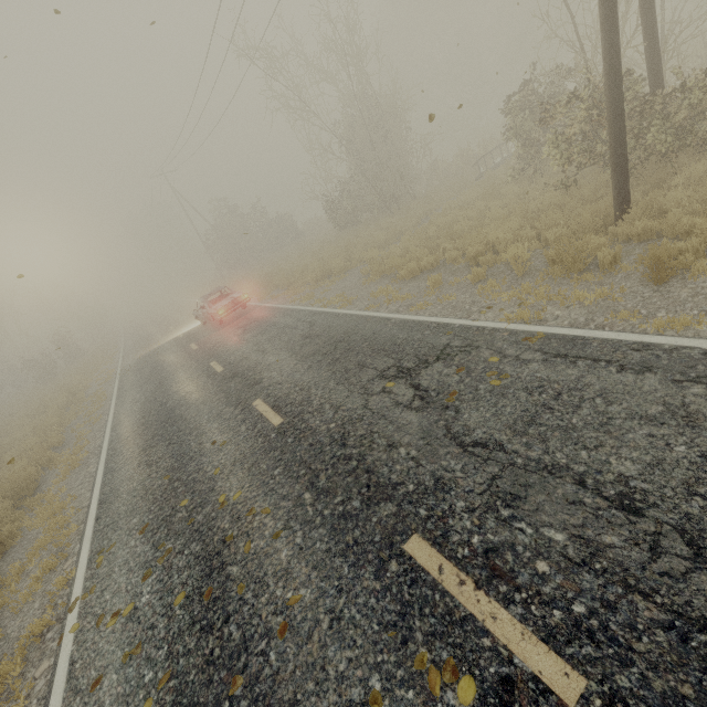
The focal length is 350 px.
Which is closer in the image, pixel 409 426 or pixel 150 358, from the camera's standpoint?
pixel 409 426

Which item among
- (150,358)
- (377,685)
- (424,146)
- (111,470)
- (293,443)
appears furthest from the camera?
(424,146)

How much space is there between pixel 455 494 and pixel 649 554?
4.81ft

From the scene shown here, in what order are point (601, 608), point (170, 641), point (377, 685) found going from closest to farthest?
point (601, 608) → point (377, 685) → point (170, 641)

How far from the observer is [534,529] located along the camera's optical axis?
2877 millimetres

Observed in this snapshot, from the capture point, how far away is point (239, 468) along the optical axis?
5.60m

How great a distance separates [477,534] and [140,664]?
360 cm

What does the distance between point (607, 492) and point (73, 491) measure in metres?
10.8

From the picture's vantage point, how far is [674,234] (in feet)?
19.9

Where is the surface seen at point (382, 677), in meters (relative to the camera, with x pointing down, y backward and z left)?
(2.30, -2.51, -0.21)

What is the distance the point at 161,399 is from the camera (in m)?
10.8

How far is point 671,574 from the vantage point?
2.28 m

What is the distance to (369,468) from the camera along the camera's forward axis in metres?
4.29

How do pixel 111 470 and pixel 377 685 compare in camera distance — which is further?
pixel 111 470

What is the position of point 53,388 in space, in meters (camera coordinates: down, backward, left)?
(2.38, -24.20, 20.53)

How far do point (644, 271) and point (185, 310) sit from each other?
1178 inches

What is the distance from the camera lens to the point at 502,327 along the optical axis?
5.82 m
